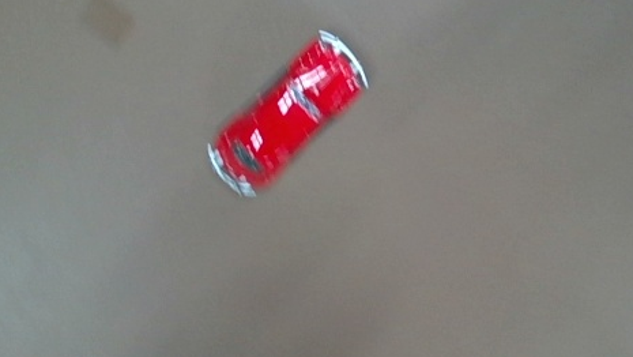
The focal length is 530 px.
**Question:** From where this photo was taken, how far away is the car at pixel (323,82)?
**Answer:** 35 centimetres

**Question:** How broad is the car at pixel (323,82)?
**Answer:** 4 centimetres

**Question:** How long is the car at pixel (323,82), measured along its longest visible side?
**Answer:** 12 centimetres

